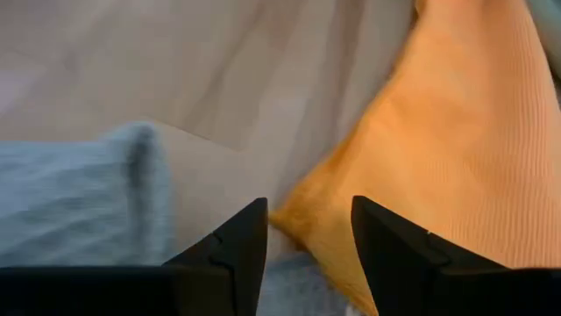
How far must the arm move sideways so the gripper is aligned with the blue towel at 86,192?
6.3 cm left
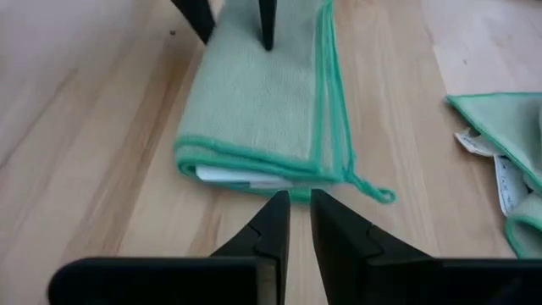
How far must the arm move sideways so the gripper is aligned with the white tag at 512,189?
17.0 cm right
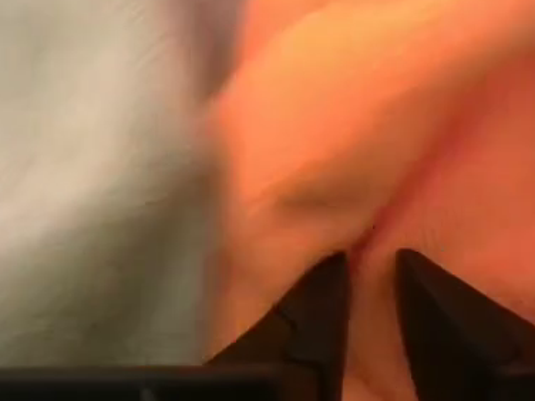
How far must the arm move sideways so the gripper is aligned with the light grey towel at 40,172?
7.5 cm left
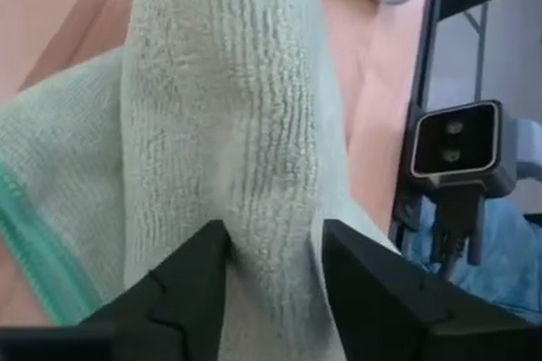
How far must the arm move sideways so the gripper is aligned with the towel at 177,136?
2.7 cm left
